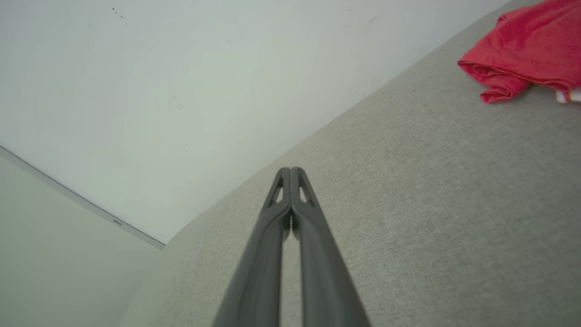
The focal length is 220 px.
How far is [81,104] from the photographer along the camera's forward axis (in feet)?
2.310

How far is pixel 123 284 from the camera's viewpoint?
92.1cm

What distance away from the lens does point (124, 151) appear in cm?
79.6

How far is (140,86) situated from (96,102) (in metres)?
0.185

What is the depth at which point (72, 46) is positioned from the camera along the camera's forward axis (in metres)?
0.605

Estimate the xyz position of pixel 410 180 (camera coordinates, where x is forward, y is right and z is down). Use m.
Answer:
(0.216, 0.119, 0.020)

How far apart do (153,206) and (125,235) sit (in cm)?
24.1

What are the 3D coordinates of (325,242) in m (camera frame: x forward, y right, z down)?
(0.065, 0.011, 0.024)

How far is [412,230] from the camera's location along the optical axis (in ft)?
0.600

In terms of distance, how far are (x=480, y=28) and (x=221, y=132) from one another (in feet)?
2.137

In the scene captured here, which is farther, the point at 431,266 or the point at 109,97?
the point at 109,97

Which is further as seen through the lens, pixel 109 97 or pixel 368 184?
pixel 109 97

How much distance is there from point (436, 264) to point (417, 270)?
0.047ft

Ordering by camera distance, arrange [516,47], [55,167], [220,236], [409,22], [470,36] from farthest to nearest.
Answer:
[55,167] > [409,22] > [220,236] > [470,36] > [516,47]

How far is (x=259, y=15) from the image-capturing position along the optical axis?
1.727 ft

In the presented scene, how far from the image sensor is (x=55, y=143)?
0.800 metres

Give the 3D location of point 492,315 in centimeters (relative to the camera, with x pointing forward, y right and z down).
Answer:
(12.3, 12.0, 9.2)

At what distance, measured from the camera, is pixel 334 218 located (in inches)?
9.80

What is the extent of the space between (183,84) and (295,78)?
326 millimetres

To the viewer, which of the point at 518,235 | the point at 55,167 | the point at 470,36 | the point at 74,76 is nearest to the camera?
the point at 518,235

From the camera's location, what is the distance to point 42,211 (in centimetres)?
82.6

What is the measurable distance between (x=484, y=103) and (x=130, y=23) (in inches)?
30.04
